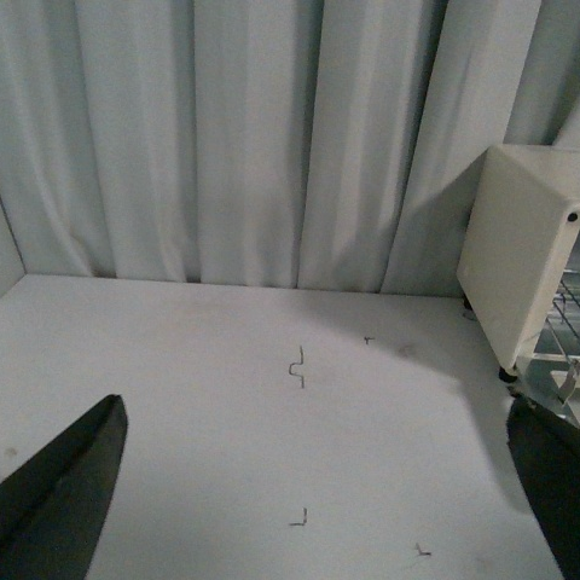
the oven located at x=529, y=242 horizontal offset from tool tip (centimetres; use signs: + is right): 23.4
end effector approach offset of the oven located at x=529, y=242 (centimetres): 32.4
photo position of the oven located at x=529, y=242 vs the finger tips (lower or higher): higher
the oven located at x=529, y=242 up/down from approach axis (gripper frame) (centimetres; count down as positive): 10.5
